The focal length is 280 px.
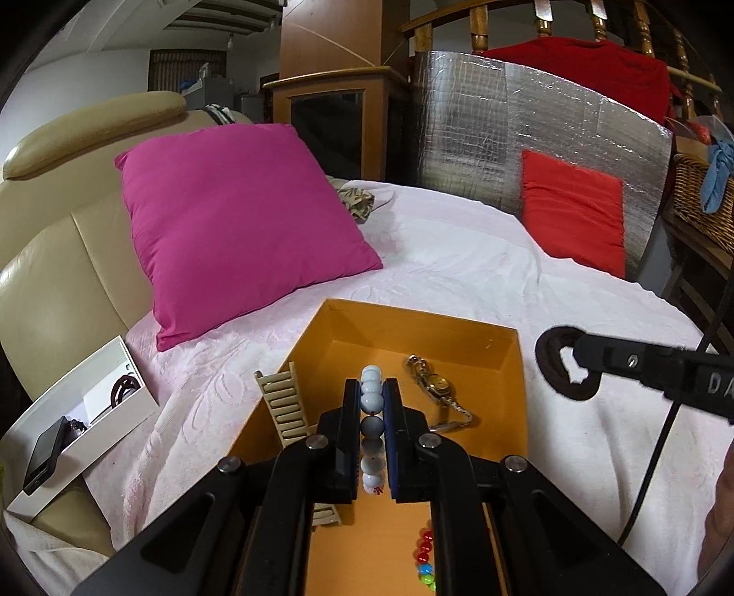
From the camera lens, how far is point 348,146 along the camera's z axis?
794 millimetres

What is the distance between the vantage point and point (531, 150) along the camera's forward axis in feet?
2.399

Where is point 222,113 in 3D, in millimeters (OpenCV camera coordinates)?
(-436, -607, 602)

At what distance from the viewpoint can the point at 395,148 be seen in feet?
2.789

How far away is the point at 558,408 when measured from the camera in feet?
0.807

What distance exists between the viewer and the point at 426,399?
0.846ft

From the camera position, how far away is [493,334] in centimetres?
25.7

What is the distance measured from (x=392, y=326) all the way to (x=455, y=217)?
0.400 meters

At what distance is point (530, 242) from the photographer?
1.813 ft

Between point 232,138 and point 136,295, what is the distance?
0.964 feet

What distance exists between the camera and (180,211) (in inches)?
11.60

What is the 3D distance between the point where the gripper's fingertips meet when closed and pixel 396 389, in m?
0.024

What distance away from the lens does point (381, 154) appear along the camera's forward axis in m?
0.771

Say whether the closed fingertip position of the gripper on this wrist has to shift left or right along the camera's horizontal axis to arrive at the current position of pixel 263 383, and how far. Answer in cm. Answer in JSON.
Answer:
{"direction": "left", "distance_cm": 7.2}

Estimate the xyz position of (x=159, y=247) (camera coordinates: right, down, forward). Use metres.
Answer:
(-0.269, -0.086, 0.285)

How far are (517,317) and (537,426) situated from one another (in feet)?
0.603

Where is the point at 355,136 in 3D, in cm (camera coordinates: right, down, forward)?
(-3.7, -56.3, 76.3)

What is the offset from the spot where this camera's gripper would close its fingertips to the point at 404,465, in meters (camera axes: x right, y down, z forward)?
(0.011, 0.008, -0.059)

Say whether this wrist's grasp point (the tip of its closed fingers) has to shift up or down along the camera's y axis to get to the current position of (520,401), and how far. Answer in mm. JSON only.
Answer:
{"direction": "down", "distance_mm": 34}

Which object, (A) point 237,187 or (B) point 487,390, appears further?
(A) point 237,187

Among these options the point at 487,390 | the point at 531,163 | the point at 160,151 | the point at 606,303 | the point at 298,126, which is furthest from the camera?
the point at 298,126

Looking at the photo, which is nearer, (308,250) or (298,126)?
(308,250)

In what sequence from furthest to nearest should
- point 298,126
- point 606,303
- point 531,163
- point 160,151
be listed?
point 298,126 → point 531,163 → point 606,303 → point 160,151

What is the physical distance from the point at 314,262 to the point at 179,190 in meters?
0.233

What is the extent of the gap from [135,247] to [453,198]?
2.251ft

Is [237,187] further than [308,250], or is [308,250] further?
[308,250]

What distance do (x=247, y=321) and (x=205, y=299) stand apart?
0.069 meters
